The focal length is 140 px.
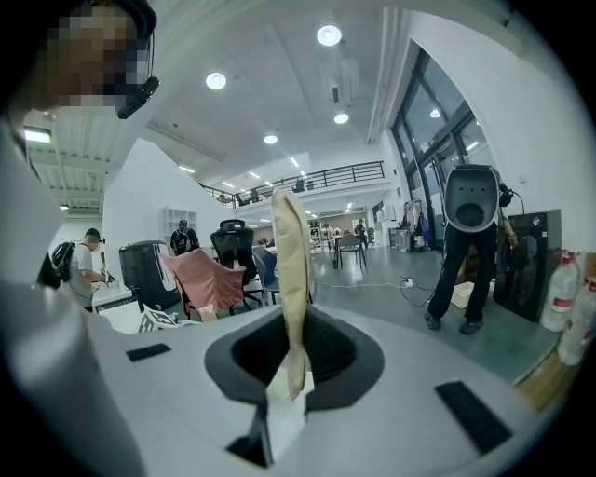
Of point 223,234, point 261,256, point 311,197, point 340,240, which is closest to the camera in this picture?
point 261,256

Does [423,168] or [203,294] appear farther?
[423,168]

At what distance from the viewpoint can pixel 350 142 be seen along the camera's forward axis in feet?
17.610

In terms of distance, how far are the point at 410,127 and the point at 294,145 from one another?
4.595m

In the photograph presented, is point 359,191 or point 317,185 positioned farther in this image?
point 317,185

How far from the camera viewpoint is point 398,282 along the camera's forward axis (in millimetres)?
1736

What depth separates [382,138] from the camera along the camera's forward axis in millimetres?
4298

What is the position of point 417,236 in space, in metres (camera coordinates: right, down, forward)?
(3.240, -0.003, 3.154)

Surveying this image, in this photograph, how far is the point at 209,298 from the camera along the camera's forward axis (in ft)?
3.343

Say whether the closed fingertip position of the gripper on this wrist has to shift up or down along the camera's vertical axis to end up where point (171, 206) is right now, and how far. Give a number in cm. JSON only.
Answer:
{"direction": "up", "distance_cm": 76.5}

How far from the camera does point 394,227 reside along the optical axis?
456.8cm

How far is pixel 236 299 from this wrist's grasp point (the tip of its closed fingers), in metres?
1.512

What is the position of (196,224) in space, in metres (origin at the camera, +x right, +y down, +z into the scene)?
(-2.778, -0.309, 3.346)

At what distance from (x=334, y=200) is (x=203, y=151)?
6.534 metres

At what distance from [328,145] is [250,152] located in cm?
364.2

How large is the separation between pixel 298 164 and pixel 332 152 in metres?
1.727

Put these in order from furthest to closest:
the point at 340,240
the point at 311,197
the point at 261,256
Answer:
1. the point at 311,197
2. the point at 340,240
3. the point at 261,256

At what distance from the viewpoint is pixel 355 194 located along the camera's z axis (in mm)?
5328

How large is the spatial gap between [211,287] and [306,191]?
5456 millimetres

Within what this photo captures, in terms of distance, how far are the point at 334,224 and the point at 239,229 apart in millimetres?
5548

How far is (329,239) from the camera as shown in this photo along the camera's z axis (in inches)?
237.47

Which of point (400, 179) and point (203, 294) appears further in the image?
point (400, 179)

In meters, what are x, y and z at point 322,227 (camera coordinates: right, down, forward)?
(1.088, -0.386, 6.284)

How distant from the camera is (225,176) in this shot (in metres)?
7.040

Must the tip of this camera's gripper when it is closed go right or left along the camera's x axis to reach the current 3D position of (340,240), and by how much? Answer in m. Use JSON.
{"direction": "right", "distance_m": 0.886}

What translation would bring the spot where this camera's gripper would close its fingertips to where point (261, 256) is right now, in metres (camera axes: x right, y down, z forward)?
(-0.356, 0.145, 1.221)

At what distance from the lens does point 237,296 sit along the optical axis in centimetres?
136.3
